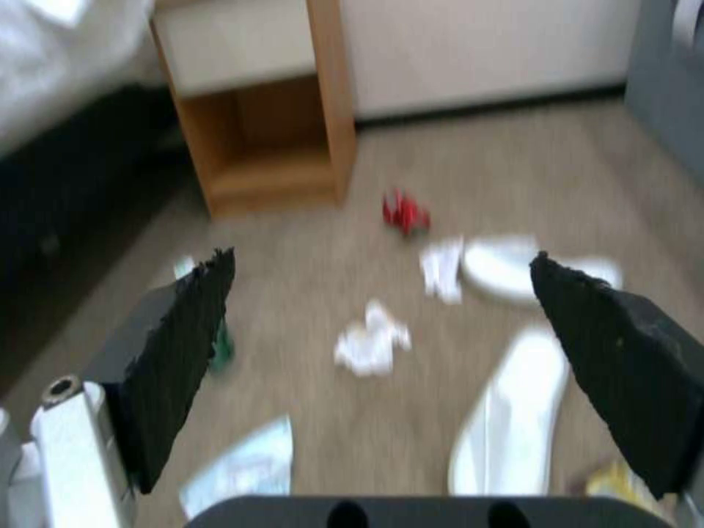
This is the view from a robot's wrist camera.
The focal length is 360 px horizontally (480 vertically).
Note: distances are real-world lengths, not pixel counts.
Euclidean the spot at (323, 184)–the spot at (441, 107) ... 50cm
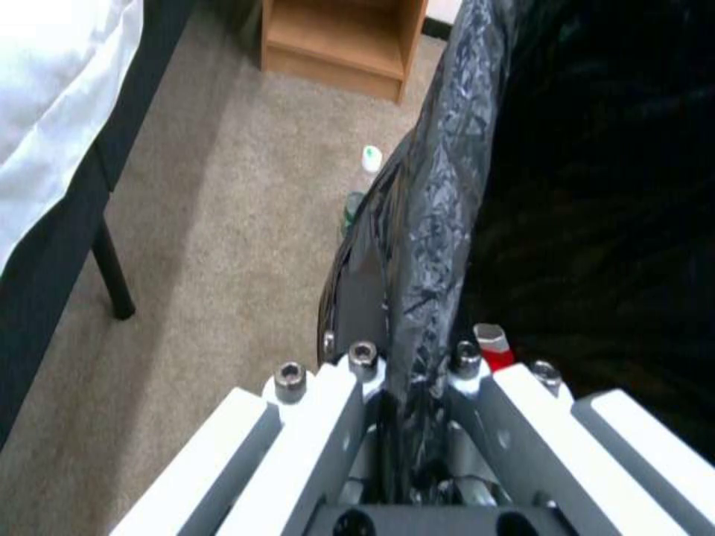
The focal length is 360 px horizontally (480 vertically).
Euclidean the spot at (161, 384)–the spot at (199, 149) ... 39cm
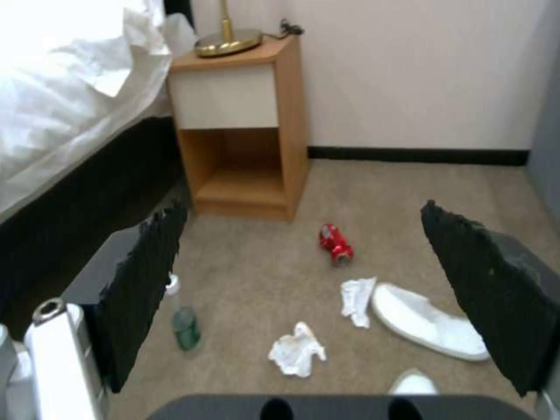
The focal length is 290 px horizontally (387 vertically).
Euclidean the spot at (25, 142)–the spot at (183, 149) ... 47cm
